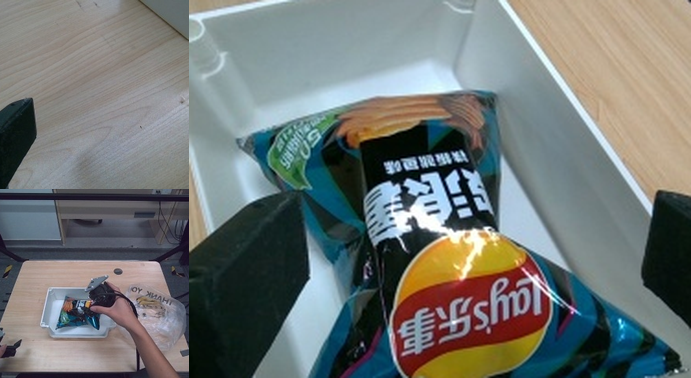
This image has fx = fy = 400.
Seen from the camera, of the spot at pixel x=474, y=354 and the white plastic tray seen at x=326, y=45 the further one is the white plastic tray seen at x=326, y=45.
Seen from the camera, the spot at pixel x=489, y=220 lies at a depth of 14.7 cm.
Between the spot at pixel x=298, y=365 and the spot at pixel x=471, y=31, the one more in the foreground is the spot at pixel x=298, y=365.
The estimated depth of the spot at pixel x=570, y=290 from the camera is 15.8 cm.
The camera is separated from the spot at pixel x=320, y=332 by 22.8 cm.
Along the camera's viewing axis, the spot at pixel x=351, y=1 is 24.3 cm out.
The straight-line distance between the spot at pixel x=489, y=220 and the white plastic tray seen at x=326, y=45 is 18.2 cm.
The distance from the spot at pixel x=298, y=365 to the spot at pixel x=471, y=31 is 24.2 cm.
